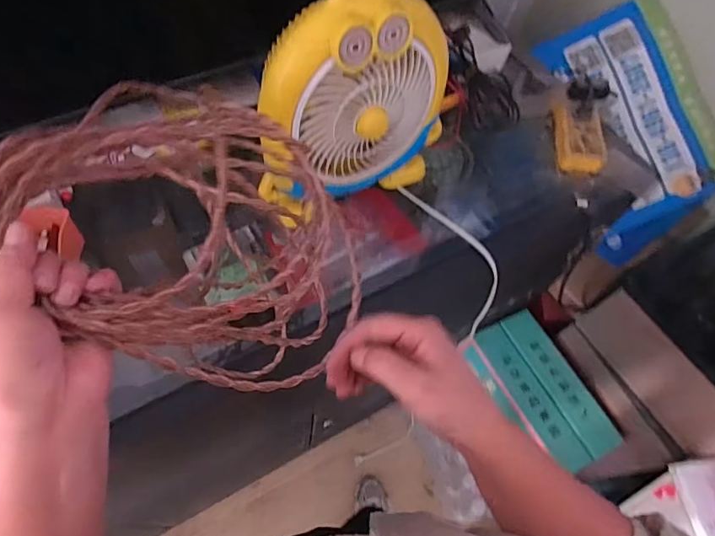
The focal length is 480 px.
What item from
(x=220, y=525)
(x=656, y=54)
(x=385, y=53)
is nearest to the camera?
(x=385, y=53)

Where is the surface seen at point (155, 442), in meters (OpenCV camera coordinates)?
(-0.308, 0.265, 0.688)

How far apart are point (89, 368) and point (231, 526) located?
1.159m

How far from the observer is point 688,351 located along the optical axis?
0.864 metres

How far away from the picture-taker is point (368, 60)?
0.500m

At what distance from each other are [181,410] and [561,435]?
29.64 inches

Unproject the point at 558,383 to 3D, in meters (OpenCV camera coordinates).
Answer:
(0.423, 0.246, 1.041)

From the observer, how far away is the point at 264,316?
0.383 metres

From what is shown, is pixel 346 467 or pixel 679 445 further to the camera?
pixel 346 467

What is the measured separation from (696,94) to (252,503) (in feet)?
4.418

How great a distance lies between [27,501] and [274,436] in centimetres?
74.3

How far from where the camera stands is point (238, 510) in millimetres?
1228

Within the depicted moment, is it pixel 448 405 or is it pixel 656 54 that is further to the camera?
pixel 656 54

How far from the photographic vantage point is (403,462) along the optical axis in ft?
4.245

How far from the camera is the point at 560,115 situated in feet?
2.565

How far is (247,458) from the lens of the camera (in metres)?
0.915

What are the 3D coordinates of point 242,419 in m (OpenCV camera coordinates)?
(-0.212, 0.278, 0.843)

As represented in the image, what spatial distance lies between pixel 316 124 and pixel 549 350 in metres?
0.776

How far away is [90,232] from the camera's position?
75.9 centimetres

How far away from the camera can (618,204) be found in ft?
2.583

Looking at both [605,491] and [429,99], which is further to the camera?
[605,491]

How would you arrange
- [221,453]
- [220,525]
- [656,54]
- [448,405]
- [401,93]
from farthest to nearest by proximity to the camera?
[220,525], [656,54], [221,453], [401,93], [448,405]

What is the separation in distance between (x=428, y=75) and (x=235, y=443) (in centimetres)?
69.7
